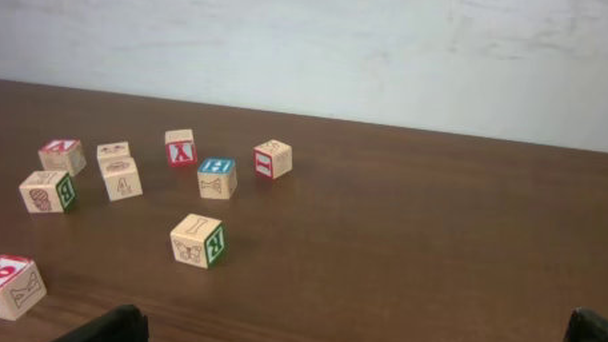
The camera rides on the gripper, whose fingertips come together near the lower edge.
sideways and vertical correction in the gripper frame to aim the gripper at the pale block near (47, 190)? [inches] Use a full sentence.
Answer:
To line the gripper up with the pale block near (47, 190) in its own frame, it should move 11.2 inches to the left and 4.3 inches down.
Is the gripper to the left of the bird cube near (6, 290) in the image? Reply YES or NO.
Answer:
NO.
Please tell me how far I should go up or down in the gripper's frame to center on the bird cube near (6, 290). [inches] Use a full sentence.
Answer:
The TCP, moving up or down in the gripper's frame to center on the bird cube near (6, 290), needs to go 4.8 inches down.
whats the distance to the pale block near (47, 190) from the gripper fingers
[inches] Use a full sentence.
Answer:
The separation between the fingertips and the pale block near (47, 190) measures 16.3 inches.
